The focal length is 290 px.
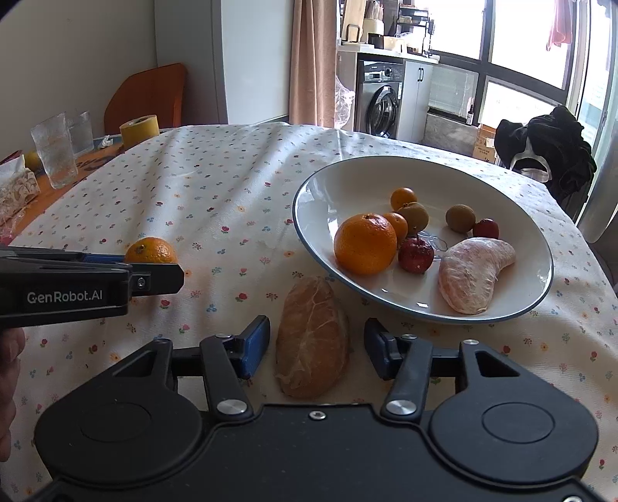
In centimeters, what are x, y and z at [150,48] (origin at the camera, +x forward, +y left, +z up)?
(91.2, 77.9, 96.3)

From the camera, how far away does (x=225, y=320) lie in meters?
0.170

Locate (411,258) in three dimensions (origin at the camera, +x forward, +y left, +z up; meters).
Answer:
(0.190, -0.064, -0.002)

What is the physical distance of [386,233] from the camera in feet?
0.587

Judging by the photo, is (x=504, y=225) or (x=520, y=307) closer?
(x=520, y=307)

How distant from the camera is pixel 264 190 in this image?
294 mm

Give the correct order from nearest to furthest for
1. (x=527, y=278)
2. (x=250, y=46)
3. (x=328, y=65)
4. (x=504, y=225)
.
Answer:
(x=527, y=278) < (x=504, y=225) < (x=250, y=46) < (x=328, y=65)

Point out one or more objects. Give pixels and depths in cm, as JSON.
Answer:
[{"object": "peeled pomelo segment", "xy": [312, 340], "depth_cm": 14.2}]

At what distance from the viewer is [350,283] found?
0.146 m

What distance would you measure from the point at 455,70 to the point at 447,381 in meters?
2.870

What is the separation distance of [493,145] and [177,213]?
237.5cm

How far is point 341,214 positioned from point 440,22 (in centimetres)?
287.5

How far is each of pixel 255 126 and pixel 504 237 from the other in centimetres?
45.4

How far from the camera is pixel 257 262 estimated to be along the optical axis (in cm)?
21.2

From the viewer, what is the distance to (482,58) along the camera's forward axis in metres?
1.778

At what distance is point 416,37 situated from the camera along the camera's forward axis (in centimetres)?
195.3

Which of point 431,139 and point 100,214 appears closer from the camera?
point 100,214

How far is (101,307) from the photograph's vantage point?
9.3 centimetres
